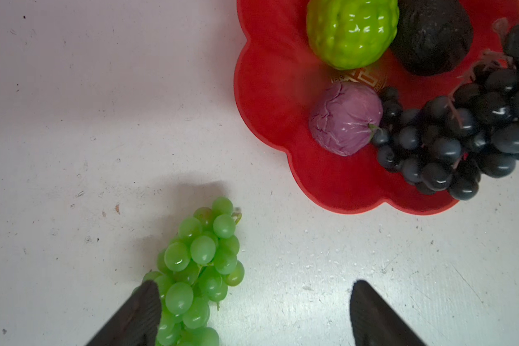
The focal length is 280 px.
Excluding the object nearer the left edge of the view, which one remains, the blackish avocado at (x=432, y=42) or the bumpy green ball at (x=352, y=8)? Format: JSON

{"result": "the blackish avocado"}

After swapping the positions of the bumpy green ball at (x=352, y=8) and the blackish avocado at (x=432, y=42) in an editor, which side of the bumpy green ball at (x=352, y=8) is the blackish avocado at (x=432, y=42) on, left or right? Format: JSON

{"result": "left"}

